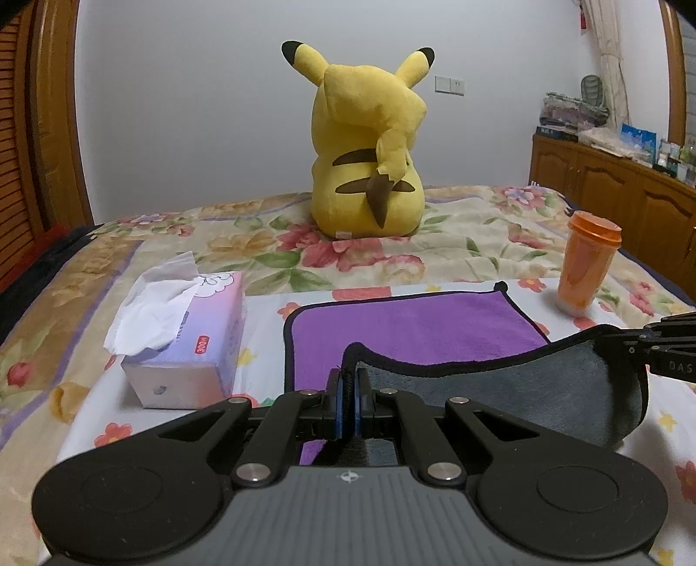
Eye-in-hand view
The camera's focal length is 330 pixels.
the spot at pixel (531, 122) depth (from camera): 150 cm
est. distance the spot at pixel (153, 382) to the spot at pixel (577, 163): 186 cm
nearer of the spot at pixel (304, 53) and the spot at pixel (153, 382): the spot at pixel (153, 382)
